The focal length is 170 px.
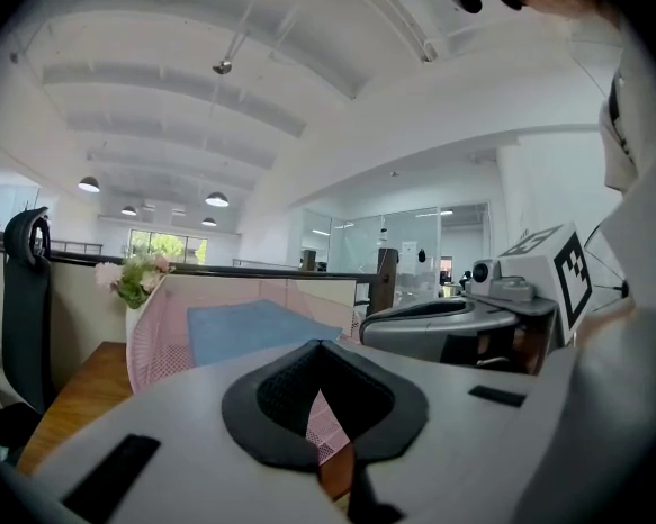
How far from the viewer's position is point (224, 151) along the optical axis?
3070mm

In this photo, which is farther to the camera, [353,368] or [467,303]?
[467,303]

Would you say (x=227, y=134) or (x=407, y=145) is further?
(x=227, y=134)

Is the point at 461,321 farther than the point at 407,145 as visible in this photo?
No

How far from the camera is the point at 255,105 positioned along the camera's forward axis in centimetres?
209.9

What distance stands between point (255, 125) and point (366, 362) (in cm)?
393.0

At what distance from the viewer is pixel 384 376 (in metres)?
0.064

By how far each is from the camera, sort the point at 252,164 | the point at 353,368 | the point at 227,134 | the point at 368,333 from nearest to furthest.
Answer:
the point at 353,368 < the point at 368,333 < the point at 227,134 < the point at 252,164

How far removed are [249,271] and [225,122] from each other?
355.1 centimetres

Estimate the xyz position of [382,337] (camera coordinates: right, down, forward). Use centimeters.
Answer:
(3.5, 5.0, 10.4)

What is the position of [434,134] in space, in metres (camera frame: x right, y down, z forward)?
(0.986, -1.148, 1.180)

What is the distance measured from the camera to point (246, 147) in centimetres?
320.4

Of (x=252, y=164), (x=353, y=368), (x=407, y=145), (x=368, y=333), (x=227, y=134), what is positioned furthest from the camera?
(x=252, y=164)

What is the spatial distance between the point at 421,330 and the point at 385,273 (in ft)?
5.207

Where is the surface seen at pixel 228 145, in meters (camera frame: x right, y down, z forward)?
(-2.232, -2.656, 3.032)

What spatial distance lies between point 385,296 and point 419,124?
1720 millimetres

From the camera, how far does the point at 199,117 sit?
2.068 meters

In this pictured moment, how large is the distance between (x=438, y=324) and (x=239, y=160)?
4.621 meters

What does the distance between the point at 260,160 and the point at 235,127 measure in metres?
1.101

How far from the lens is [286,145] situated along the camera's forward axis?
323.5 centimetres

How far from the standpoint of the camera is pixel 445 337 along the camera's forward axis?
3.33 inches

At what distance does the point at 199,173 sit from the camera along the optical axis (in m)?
3.499

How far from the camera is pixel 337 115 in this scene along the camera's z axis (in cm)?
213.7
